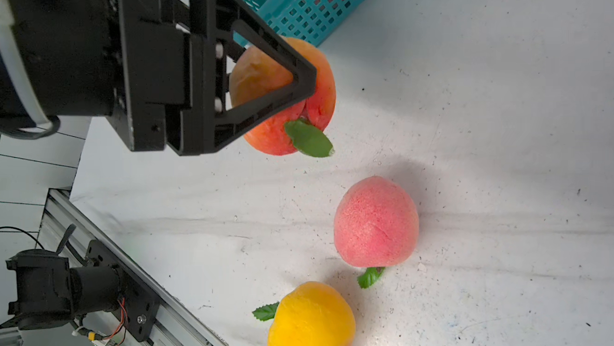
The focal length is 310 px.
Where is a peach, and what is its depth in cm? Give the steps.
Position in the image: (376, 217)
Endpoints: (376, 176), (376, 266)
Size in pixels = 266 - 176 = 90 px
True size: about 6.8 cm
Depth = focal length * true size / size in pixels = 310 * 6.8 / 90 = 23.4 cm
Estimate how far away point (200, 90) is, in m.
0.134
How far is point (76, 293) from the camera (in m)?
0.422
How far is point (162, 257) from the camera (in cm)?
45.3
